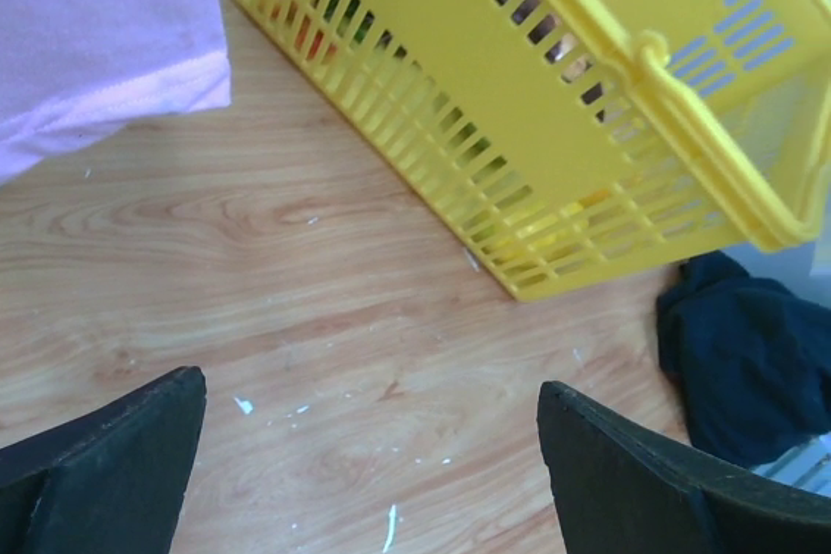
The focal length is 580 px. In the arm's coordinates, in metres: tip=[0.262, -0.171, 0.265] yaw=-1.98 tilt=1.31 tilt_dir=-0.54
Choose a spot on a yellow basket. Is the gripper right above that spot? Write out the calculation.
Yellow basket: pixel (630, 168)
Where the gripper would land: (187, 487)
Offset right in the image: about 0.215 m
Offset up in the image: about 0.195 m
Image right, in the arm's axes = (cos(yaw), sin(yaw)) = (cos(-1.98), sin(-1.98)) = (-0.398, -0.917)
Image up, in the arm's axes = (-sin(yaw), cos(yaw)) = (0.917, -0.398)
Move = offset right * image right + offset up * image up = 0.215 * (-0.398, -0.917) + 0.195 * (0.917, -0.398) = (0.093, -0.275) m
Goal = tip + move = (0.262, -0.171) + (0.093, -0.275) = (0.355, -0.446) m
Distance to move = sqrt(0.093^2 + (-0.275)^2) = 0.290 m
Lined up (within 0.02 m)? 0.290 >= 0.02, so no
